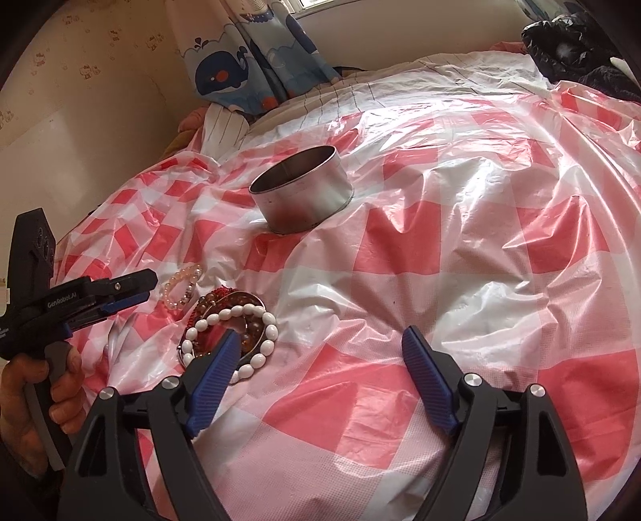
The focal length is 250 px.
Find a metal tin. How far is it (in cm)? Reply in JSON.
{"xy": [308, 187], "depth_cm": 20.2}
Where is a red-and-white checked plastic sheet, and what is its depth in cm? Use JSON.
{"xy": [488, 227], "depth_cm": 12.5}
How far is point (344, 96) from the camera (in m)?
0.607
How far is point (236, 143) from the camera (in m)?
0.716
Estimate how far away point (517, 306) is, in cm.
9.0
